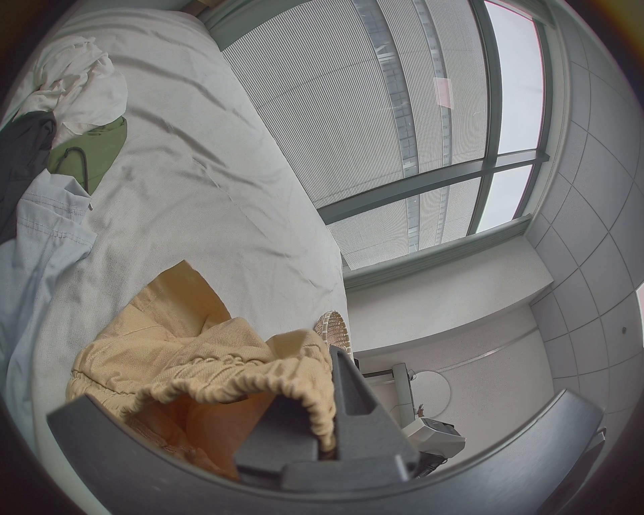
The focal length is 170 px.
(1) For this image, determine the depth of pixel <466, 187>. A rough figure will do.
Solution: ~128 cm
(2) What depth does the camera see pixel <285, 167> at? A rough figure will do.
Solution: ~92 cm
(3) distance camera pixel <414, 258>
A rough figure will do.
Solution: ~179 cm
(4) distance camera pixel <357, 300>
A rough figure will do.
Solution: ~214 cm
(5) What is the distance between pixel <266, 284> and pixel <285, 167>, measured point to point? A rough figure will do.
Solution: ~74 cm
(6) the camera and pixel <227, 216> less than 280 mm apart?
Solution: no
